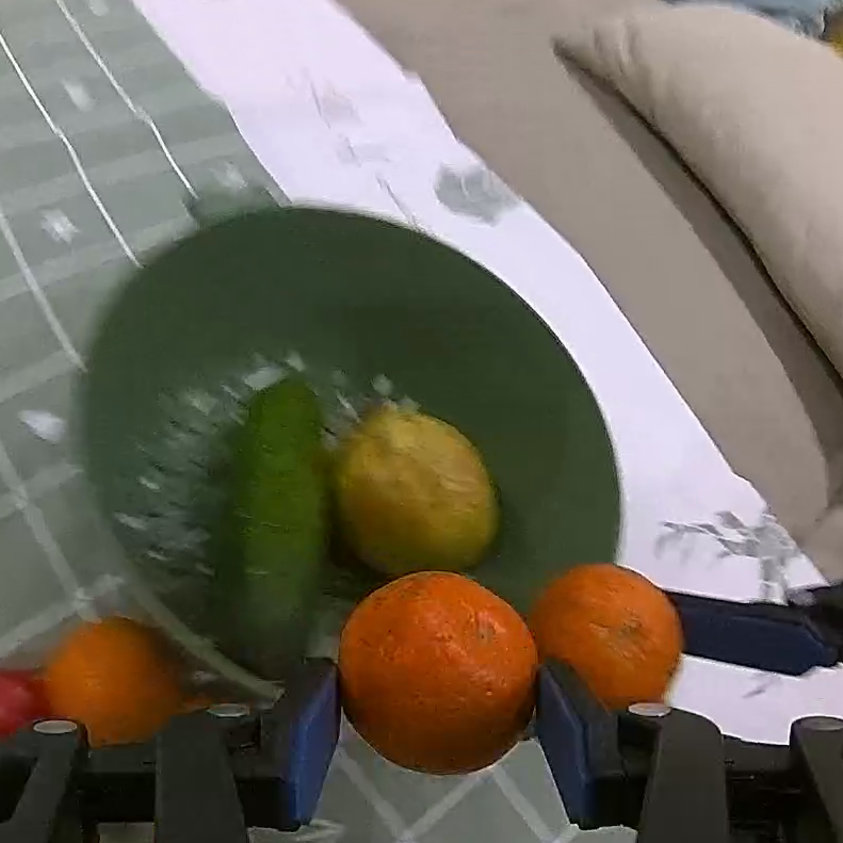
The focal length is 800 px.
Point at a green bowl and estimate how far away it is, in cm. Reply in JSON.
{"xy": [362, 304], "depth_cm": 32.6}
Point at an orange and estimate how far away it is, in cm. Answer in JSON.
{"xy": [439, 660], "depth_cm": 14.0}
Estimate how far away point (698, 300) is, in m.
0.52
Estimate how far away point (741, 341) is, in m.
0.52
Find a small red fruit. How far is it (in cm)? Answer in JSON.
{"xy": [6, 698], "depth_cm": 22.0}
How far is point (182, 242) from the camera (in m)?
0.26
